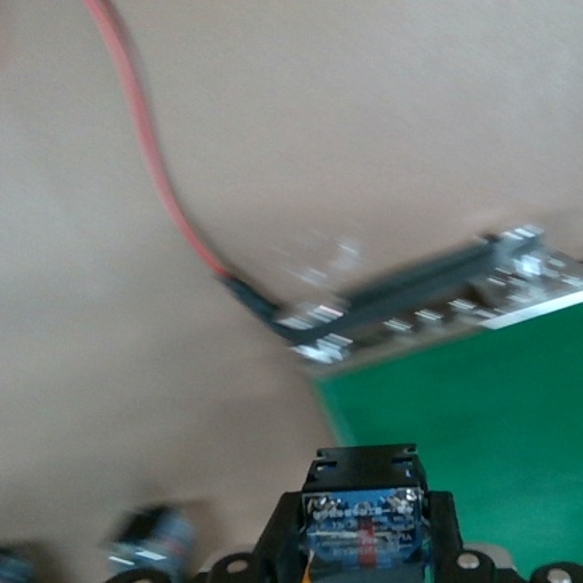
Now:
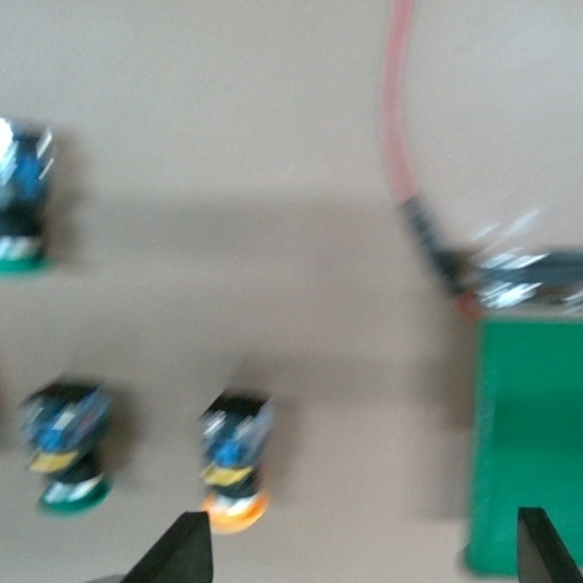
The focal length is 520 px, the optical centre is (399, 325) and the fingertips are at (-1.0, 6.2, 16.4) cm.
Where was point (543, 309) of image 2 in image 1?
[372, 350]
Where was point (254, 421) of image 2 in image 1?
[162, 532]
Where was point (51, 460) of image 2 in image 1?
out of view
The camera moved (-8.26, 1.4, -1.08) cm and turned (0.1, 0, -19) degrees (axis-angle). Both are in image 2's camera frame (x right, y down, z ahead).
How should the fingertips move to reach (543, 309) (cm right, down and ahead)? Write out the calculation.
Match in image 1: (372, 350)
Lens distortion: small
Corrected for the turn = (372, 350) rotated by (-0.1, 0, 19) degrees = (365, 341)
Parallax in x = 365 - 543 = -178 px
Pixels from centre = 365 - 399 = -34 px
Depth = (focal length × move right - pixels from centre × move ahead) / parallax = (520 × (-8.26) - (-34) × (-1.08)) / (-178) = (-4295.2 - 36.72) / (-178) = -4331.92 / (-178) = 24.3 cm
Right of the camera = (x - centre x) × depth / focal length = (543 - 399) × 24.3 / 520 = 6.7 cm
Down from the camera = (y - centre y) × depth / focal length = (309 - 325) × 24.3 / 520 = -0.7 cm
Offset = (right, down, depth) - fingertips = (6.7, -0.7, 24.3) - (-1.0, 6.2, 16.4) = (7.7, -6.9, 7.9) cm
If I closed now, would that point be between the fingertips? no
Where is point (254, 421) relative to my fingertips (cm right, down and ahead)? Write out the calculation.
Match in image 1: (162, 532)
Lens distortion: small
Corrected for the turn = (162, 532) rotated by (-0.1, 0, 19) degrees = (107, 445)
Parallax in x = 107 - 254 = -147 px
Pixels from centre = 107 - 399 = -292 px
Depth = (focal length × move right - pixels from centre × move ahead) / parallax = (520 × (-8.26) - (-292) × (-1.08)) / (-147) = (-4295.2 - 315.36) / (-147) = -4610.56 / (-147) = 31.4 cm
Right of the camera = (x - centre x) × depth / focal length = (254 - 399) × 31.4 / 520 = -8.8 cm
Down from the camera = (y - centre y) × depth / focal length = (421 - 325) × 31.4 / 520 = 5.8 cm
Offset = (right, down, depth) - fingertips = (-8.8, 5.8, 31.4) - (-1.0, 6.2, 16.4) = (-7.8, -0.4, 15.0) cm
If I closed now, would that point be between the fingertips? no
